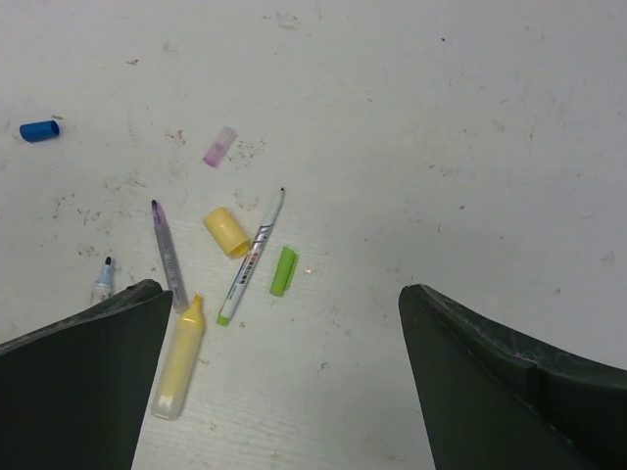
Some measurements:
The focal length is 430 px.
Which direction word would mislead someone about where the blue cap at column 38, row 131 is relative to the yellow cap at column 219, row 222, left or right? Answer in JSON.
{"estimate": "right"}
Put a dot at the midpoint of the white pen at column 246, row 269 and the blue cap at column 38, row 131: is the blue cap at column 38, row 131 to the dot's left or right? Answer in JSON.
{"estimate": "left"}
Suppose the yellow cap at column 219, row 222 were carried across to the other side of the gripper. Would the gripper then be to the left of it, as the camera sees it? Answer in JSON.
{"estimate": "yes"}
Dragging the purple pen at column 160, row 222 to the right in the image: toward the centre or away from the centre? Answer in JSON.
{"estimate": "toward the centre"}
